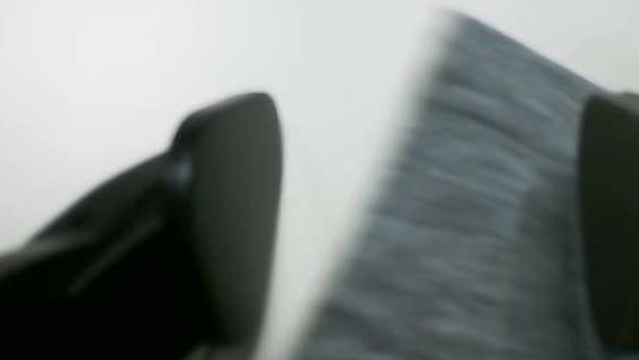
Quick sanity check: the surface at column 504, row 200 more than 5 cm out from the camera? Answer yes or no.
yes
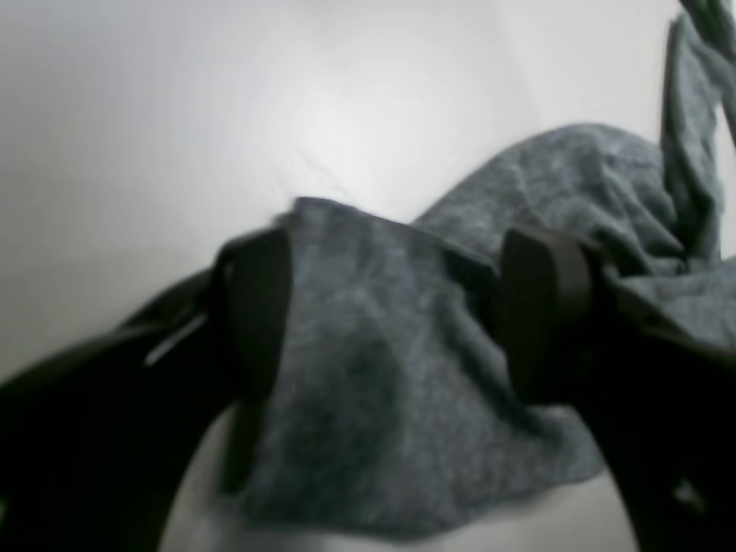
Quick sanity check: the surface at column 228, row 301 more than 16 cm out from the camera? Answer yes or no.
no
